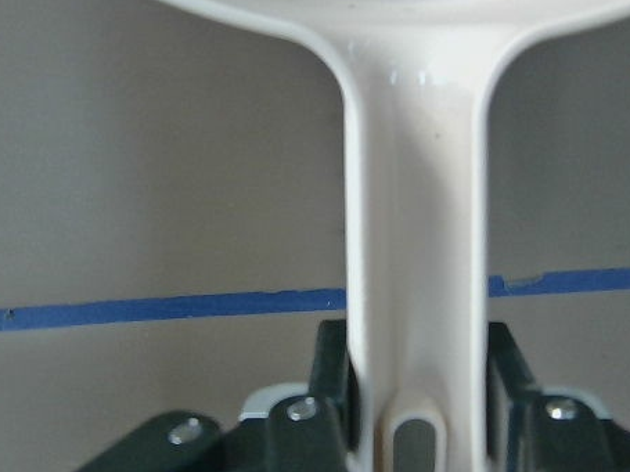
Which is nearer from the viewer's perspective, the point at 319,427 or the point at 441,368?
the point at 319,427

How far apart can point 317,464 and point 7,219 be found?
0.609ft

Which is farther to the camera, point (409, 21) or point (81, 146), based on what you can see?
point (81, 146)

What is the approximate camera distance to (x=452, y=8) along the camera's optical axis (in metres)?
0.17

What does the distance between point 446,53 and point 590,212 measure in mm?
129

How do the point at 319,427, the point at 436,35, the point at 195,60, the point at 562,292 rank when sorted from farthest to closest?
the point at 562,292, the point at 195,60, the point at 436,35, the point at 319,427

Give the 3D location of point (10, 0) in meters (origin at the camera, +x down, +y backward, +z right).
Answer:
(-0.077, -0.212, -0.099)

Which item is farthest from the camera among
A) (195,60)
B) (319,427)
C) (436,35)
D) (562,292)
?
(562,292)

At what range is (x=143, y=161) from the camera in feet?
0.76

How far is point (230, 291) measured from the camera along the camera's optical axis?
247mm

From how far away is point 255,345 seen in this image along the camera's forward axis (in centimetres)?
25.4

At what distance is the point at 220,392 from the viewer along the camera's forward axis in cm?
26.0

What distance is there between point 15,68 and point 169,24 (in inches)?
2.12

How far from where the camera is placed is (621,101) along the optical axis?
22.4 cm

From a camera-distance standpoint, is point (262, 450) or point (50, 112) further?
point (50, 112)

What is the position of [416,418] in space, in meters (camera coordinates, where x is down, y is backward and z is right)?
(0.041, -0.144, 0.023)

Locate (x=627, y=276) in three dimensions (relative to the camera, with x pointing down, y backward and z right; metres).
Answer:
(0.016, -0.246, 0.124)

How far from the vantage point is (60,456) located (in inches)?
10.61

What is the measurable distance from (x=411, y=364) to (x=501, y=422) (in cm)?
2.7

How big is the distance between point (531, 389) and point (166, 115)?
0.517 ft

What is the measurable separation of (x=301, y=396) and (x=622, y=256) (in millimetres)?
182

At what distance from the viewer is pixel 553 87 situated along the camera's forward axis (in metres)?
0.22

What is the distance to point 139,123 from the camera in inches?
8.88
